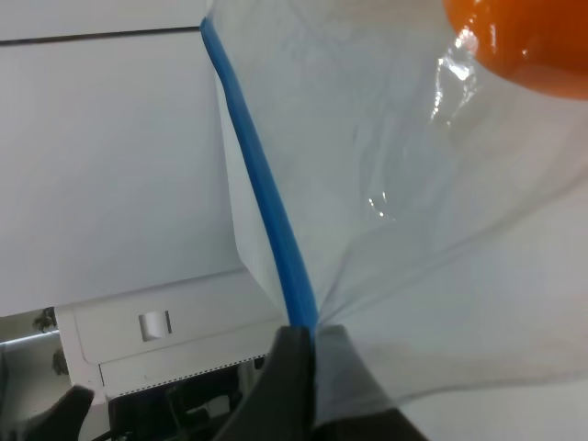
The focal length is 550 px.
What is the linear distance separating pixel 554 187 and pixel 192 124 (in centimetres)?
60.2

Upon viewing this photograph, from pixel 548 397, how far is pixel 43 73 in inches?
25.89

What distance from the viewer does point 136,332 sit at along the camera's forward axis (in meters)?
1.053

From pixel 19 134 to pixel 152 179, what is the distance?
17.1cm

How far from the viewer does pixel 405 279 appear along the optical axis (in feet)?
1.046

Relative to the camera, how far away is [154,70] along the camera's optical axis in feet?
2.347

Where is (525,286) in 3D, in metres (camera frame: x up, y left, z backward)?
(-0.026, -0.099, -0.237)

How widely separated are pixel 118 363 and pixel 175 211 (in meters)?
0.424

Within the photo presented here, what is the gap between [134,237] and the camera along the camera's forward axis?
806 mm

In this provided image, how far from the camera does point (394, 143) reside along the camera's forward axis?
1.065ft

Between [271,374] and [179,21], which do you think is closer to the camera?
[271,374]

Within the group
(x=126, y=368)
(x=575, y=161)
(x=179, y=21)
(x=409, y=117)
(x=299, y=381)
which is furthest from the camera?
(x=126, y=368)

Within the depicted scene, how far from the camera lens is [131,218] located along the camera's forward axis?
79.0 cm

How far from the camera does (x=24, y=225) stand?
749 mm

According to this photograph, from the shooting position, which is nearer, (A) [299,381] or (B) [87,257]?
(A) [299,381]

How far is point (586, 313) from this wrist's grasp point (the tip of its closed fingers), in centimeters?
14.0

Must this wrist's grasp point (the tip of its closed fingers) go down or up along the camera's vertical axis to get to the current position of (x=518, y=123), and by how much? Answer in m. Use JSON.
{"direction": "up", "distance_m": 0.072}

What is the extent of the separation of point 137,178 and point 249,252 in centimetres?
18.9

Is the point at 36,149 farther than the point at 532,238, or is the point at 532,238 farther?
the point at 36,149

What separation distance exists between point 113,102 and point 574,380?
640mm

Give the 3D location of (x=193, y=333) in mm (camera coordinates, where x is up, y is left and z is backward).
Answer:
(-215, 194, -1096)

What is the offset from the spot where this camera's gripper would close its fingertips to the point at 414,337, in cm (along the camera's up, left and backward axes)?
(-3.3, -6.5, -19.3)

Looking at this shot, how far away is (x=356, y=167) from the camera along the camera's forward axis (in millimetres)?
370

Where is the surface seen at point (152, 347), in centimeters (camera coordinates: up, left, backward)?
(-24.0, 27.1, -108.1)

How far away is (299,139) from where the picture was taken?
17.24 inches

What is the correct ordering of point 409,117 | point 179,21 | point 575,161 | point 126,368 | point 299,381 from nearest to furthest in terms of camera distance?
point 299,381
point 575,161
point 409,117
point 179,21
point 126,368

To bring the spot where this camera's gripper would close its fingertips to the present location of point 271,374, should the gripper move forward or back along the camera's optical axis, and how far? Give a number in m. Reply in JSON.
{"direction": "back", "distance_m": 0.025}
